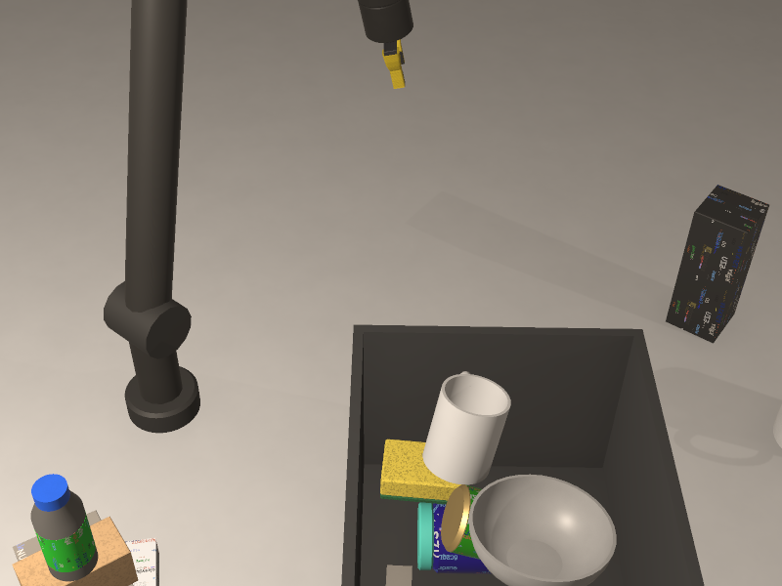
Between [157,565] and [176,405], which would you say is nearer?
[157,565]

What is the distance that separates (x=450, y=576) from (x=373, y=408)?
19.7cm

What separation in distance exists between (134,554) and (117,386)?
0.275 m

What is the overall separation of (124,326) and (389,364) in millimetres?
300

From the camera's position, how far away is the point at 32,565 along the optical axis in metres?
0.974

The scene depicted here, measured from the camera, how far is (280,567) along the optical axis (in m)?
1.137

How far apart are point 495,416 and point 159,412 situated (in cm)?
44.7

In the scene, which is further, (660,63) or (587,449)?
(660,63)

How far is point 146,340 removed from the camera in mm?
1157

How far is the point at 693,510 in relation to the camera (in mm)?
1200

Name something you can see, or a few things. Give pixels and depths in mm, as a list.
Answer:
- box (716, 262): 1322 mm
- mug (463, 432): 1006 mm

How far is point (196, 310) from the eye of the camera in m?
1.431

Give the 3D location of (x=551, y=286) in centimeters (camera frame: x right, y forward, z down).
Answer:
(22.4, 147.6, -0.9)

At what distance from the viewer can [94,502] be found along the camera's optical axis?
1.196 metres

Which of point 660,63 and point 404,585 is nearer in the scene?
point 404,585

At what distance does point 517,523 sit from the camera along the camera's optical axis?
3.309 feet

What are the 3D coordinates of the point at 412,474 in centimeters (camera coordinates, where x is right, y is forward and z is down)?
(2.3, 109.6, 18.7)

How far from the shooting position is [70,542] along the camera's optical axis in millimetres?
926
